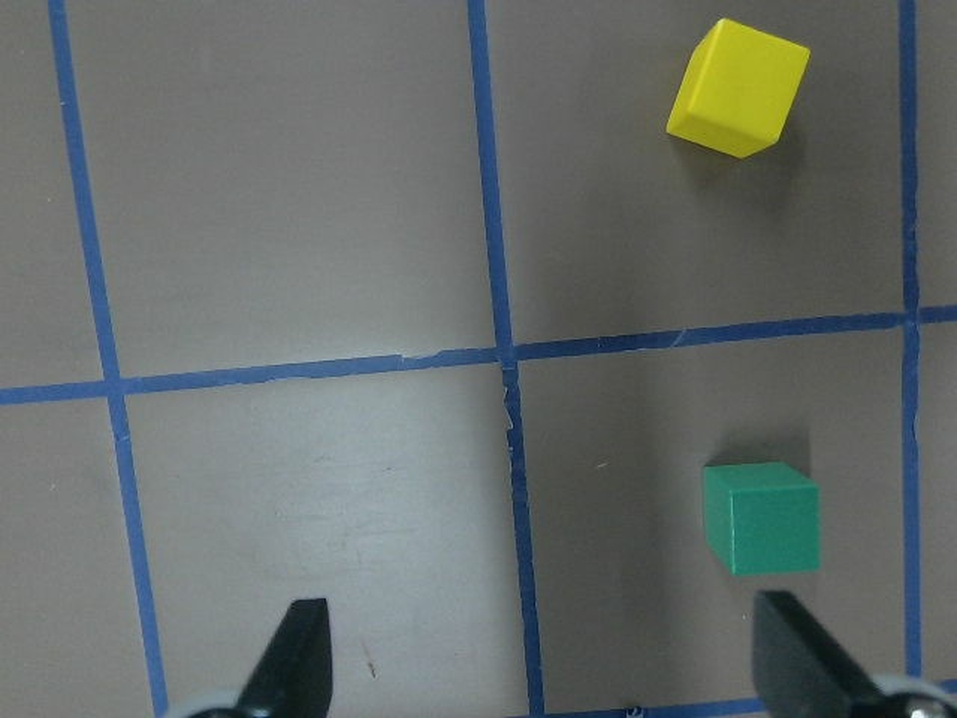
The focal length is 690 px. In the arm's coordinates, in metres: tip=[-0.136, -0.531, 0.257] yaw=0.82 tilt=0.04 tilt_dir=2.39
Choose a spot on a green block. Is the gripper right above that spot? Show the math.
Green block: at (763, 515)
Spot straight below the gripper: (506, 427)
Error right in the image: about 0.136 m
Error up in the image: about -0.041 m
Image right, in the arm's axes = (cos(yaw), sin(yaw)) = (cos(0.82), sin(0.82)) = (0.682, 0.731)
Image up, in the arm's axes = (-sin(yaw), cos(yaw)) = (-0.731, 0.682)
Move = error right * image right + error up * image up = 0.136 * (0.682, 0.731) + (-0.041) * (-0.731, 0.682) = (0.123, 0.071) m
Target = tip + move = (-0.136, -0.531) + (0.123, 0.071) = (-0.013, -0.460) m
Length of the move = sqrt(0.123^2 + 0.071^2) = 0.142 m
Lined up (within 0.02 m)? 0.142 >= 0.02, so no
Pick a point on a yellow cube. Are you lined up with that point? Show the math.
Yellow cube: at (742, 75)
Spot straight below the gripper: (506, 427)
Error right in the image: about 0.120 m
Error up in the image: about 0.186 m
Image right, in the arm's axes = (cos(yaw), sin(yaw)) = (cos(0.82), sin(0.82)) = (0.682, 0.731)
Image up, in the arm's axes = (-sin(yaw), cos(yaw)) = (-0.731, 0.682)
Move = error right * image right + error up * image up = 0.120 * (0.682, 0.731) + 0.186 * (-0.731, 0.682) = (-0.054, 0.215) m
Target = tip + move = (-0.136, -0.531) + (-0.054, 0.215) = (-0.190, -0.316) m
Length of the move = sqrt((-0.054)^2 + 0.215^2) = 0.222 m
Lined up (within 0.02 m)? 0.222 >= 0.02, so no
